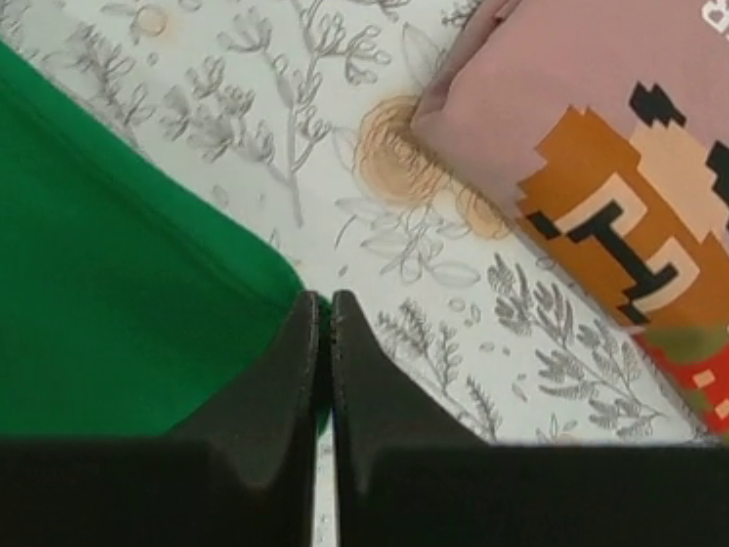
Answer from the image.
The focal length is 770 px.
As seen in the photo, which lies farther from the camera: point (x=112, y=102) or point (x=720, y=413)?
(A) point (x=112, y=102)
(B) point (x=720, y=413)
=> B
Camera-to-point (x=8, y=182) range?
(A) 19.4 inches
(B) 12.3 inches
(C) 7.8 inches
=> C
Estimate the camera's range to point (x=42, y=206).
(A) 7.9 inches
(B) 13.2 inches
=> A
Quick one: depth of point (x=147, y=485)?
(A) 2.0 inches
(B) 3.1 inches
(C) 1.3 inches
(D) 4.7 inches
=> C
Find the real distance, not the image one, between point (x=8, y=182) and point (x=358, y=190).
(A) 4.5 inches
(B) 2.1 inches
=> A
